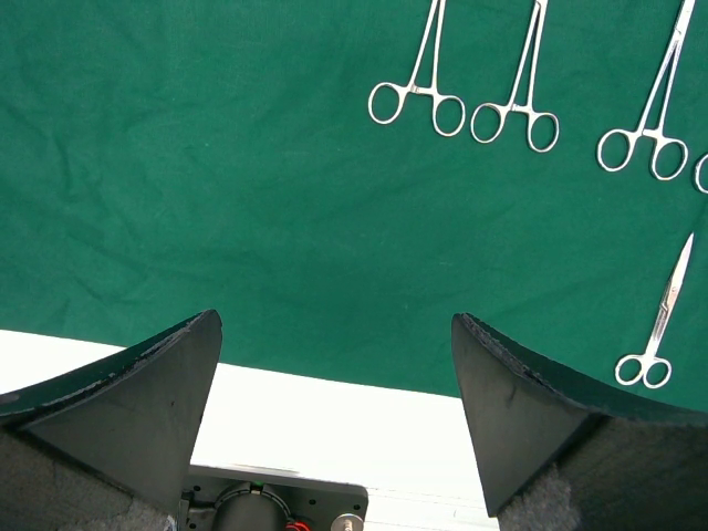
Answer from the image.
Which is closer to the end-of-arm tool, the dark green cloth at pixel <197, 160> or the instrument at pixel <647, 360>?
the dark green cloth
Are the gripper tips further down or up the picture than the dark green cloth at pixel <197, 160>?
down
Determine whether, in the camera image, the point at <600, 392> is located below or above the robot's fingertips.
below
